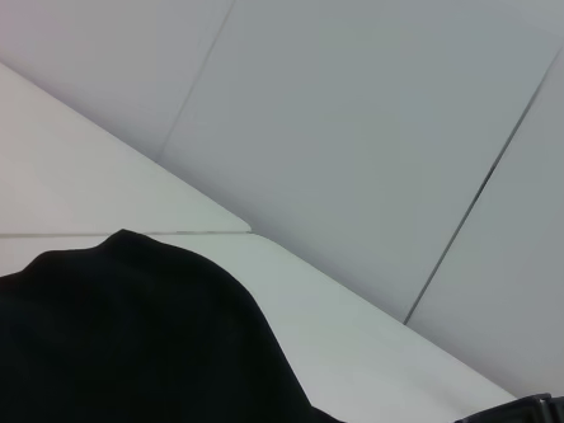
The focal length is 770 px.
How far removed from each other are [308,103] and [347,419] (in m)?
0.458

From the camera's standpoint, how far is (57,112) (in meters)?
0.957

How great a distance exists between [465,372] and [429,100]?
0.296 m

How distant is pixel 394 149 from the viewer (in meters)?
0.872

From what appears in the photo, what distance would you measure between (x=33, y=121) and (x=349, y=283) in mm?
397

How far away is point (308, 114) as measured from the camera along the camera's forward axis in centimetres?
91.0

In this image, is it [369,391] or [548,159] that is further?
[548,159]

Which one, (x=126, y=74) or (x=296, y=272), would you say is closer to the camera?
(x=296, y=272)

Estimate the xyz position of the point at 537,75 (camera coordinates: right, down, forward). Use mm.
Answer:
(271, -144, 812)

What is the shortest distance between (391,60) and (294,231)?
0.756 feet

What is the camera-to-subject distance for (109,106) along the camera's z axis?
1012 millimetres

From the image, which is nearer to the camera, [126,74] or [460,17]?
[460,17]

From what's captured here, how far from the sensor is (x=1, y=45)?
1066 mm

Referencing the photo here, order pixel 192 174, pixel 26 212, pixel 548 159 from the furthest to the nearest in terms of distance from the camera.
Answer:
pixel 192 174 > pixel 548 159 > pixel 26 212

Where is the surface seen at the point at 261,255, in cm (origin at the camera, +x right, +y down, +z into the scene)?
(-2.2, 4.7, 82.5)

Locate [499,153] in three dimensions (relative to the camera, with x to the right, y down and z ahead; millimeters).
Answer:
(235, -63, 829)

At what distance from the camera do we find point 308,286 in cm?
80.6

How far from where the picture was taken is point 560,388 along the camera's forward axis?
81.6 centimetres

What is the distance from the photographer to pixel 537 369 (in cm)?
82.3

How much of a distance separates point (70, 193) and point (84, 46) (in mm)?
384

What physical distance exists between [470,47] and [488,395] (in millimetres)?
368

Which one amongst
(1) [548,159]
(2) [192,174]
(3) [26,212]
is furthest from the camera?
(2) [192,174]

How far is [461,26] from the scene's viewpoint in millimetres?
839
